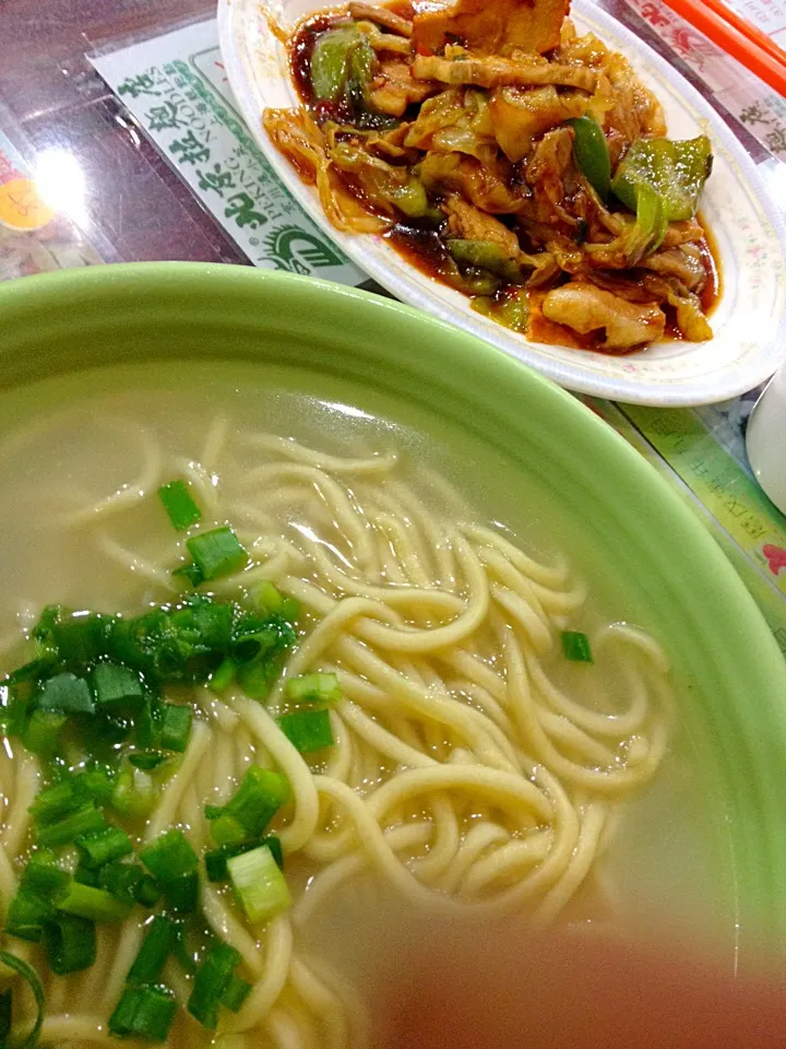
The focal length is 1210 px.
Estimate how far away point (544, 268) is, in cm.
40.2
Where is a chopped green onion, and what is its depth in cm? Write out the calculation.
Position in the image: (212, 983)
Opposite edges: (200, 1022), (226, 943)
Apparent size = sqrt((226 - 200)^2 + (1022 - 943)^2) = 83 px
Real size: about 1.7 cm
Depth = focal length * real size / apparent size = 1210 * 1.7 / 83 = 24.8 cm
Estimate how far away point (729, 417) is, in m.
0.386
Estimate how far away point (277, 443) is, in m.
0.307
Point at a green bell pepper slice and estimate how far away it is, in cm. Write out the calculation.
Position in the image: (665, 174)
Opposite edges: (611, 180), (711, 168)
Apparent size = sqrt((711 - 611)^2 + (180 - 168)^2) = 101 px
Real size: about 3.5 cm
Depth = focal length * real size / apparent size = 1210 * 3.5 / 101 = 41.9 cm
